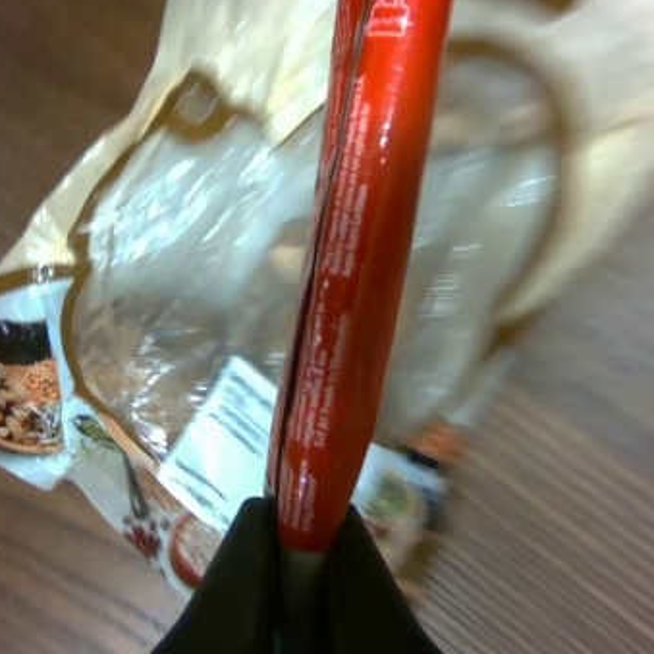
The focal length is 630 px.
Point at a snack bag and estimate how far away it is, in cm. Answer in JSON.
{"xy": [97, 377], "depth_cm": 16.6}
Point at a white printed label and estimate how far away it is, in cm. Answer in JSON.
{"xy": [213, 469], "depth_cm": 15.5}
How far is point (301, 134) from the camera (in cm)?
16.2
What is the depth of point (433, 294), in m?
0.161
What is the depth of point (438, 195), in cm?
16.6
